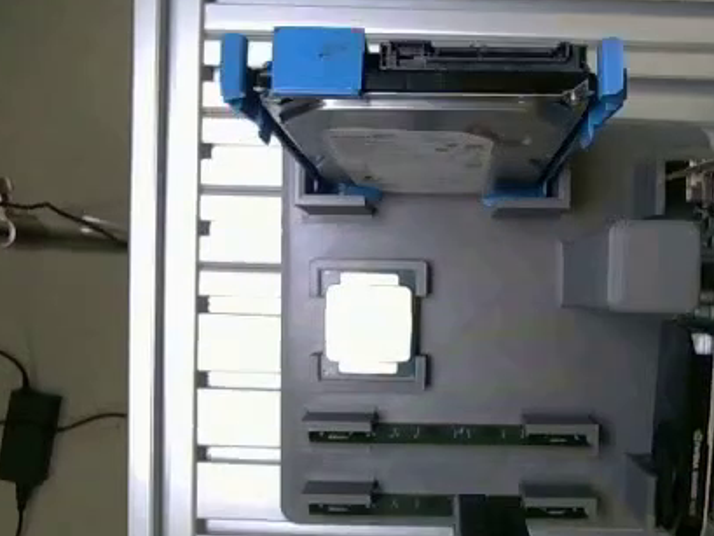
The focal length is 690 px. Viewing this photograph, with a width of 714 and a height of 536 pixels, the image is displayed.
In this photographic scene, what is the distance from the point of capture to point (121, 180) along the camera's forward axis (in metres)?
1.286

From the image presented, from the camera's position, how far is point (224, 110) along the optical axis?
378 mm

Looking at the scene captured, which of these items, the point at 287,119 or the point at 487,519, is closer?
the point at 487,519

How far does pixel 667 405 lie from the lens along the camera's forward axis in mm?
287

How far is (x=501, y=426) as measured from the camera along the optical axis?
337 mm

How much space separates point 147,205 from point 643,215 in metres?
0.253

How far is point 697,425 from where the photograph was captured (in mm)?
260

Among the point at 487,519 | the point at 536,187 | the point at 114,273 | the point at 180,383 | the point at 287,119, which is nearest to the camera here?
the point at 487,519

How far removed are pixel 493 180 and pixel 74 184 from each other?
1.150 m

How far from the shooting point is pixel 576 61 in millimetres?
199

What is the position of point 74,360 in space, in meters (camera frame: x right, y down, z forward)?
(-0.496, 0.166, 1.260)

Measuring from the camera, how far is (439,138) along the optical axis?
240 mm

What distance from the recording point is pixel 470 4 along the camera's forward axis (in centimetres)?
36.2

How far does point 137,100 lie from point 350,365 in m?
0.180

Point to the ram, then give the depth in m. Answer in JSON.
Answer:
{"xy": [407, 505], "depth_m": 0.347}

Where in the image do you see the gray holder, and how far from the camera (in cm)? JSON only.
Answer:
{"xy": [575, 367], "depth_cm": 33.7}

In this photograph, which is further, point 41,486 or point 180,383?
point 41,486

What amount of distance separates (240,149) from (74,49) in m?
1.087

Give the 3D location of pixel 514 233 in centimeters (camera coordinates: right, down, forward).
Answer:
(8.0, -1.8, 34.4)
